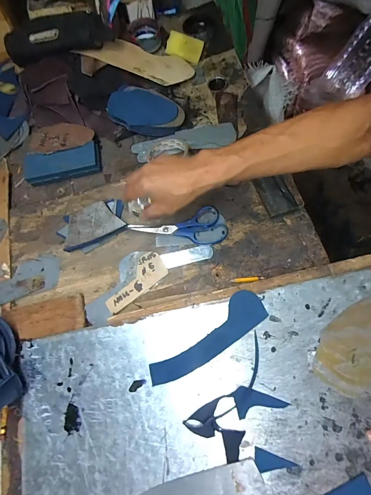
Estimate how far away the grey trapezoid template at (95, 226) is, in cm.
49.8
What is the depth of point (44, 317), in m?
0.457
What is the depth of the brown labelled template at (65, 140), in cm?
58.2
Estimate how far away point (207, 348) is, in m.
0.416
